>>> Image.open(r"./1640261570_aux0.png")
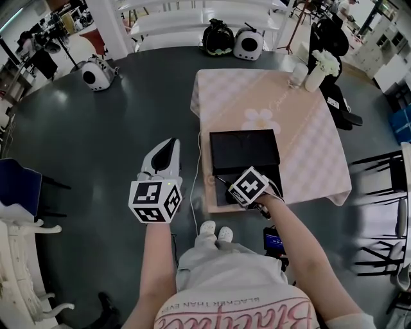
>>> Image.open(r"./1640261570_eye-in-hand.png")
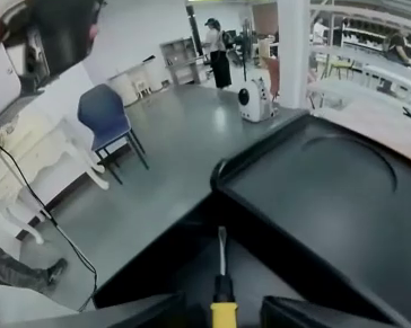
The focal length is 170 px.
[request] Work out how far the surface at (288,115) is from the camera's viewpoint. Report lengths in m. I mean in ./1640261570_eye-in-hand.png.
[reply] 1.94
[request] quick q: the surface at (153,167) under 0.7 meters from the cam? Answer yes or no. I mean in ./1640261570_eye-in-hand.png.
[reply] no
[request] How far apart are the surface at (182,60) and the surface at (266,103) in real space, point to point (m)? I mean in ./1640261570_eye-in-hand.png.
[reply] 3.57
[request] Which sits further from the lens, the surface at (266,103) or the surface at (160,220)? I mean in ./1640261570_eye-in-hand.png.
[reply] surface at (266,103)
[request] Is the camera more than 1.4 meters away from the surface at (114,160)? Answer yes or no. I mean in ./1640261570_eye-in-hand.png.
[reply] yes
